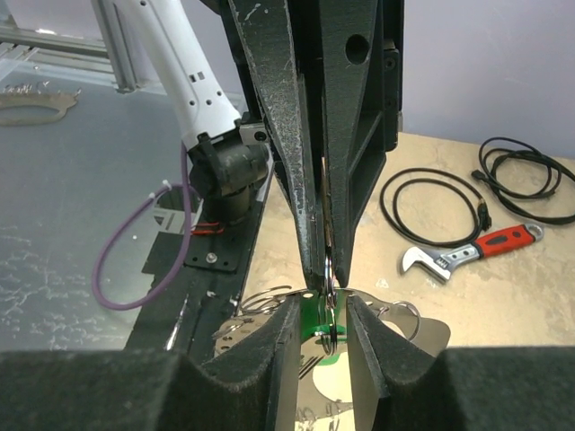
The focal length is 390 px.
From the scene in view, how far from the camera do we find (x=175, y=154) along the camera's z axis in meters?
0.651

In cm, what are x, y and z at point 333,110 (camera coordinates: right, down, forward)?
(1.6, -3.6, 13.2)

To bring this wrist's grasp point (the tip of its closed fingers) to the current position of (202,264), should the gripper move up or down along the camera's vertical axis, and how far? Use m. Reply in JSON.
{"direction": "down", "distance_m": 0.035}

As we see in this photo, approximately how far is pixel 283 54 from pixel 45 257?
503 millimetres

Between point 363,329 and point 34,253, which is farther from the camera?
point 34,253

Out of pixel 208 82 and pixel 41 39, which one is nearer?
pixel 208 82

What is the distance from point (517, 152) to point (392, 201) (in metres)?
0.294

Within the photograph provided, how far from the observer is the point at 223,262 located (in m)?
0.522

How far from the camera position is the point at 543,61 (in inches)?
23.99

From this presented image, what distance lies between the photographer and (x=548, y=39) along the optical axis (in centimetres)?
58.3

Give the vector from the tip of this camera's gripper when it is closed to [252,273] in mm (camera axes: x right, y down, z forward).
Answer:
(-59, 49, 378)

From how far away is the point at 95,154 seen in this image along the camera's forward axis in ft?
2.110

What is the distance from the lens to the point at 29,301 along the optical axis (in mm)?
483

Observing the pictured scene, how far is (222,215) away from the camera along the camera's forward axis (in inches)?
21.31

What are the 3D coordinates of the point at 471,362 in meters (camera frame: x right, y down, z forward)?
(0.016, 0.013, 0.033)

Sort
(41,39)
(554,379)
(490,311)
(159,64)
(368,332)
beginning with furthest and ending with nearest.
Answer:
(41,39)
(490,311)
(159,64)
(368,332)
(554,379)

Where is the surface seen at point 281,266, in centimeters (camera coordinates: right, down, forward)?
(-0.7, 6.9, 53.3)

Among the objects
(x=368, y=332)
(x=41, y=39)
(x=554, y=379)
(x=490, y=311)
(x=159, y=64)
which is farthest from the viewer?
(x=41, y=39)

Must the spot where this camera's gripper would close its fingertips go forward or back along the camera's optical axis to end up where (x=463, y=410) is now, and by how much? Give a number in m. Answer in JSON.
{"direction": "back", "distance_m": 0.114}

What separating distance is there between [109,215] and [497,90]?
0.665 meters

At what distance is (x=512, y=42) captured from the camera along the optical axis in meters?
0.596

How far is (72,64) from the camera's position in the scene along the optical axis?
803mm

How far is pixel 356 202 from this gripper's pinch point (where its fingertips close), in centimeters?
3.9

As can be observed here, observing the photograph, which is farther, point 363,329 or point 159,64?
point 159,64

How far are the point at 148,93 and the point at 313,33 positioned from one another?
687 mm

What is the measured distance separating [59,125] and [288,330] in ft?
2.346

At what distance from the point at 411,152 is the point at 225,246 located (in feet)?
1.247
